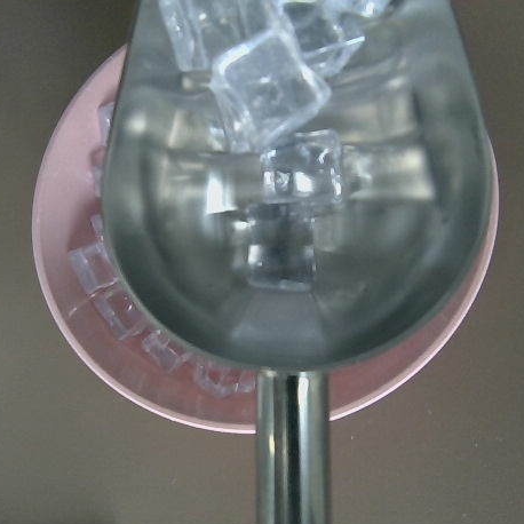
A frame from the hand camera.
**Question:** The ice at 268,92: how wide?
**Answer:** About 2.6cm, judging by the image.

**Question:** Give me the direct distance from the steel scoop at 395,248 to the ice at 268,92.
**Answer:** Best guess: 5.4cm.

